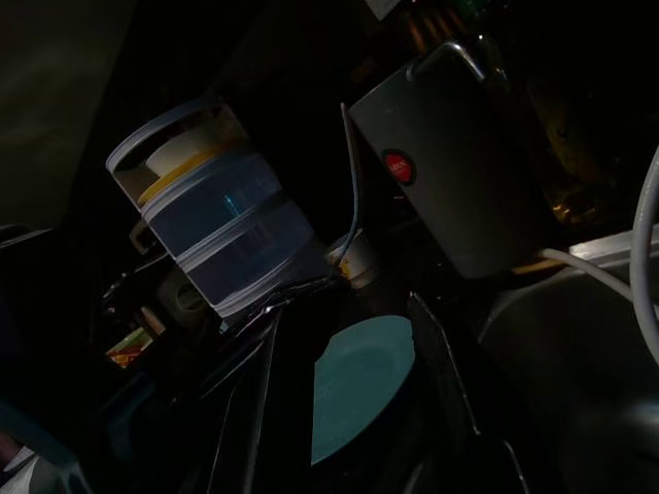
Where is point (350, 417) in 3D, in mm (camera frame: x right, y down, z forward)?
(18, 162, 376)

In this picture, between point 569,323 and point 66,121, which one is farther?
point 66,121

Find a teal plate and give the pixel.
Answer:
[361,386]

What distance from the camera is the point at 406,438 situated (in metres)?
0.33

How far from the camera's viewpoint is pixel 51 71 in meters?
0.70

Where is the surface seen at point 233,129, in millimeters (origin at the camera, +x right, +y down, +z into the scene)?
(-163, -186, 687)

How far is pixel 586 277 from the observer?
402 millimetres

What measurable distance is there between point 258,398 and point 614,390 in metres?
0.48

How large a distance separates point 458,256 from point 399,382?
16.4 cm

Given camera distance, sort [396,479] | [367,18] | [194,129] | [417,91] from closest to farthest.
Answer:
[396,479]
[417,91]
[367,18]
[194,129]

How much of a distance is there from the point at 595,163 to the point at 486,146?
0.11 metres

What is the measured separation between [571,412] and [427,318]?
43.7 cm

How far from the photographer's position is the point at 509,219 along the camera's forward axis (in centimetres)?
42.0

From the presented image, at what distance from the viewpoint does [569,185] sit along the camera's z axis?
1.352ft

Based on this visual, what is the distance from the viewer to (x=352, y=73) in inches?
23.66

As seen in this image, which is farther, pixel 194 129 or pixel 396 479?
pixel 194 129

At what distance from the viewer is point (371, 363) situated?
0.44m

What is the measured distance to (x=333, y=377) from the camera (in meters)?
0.47
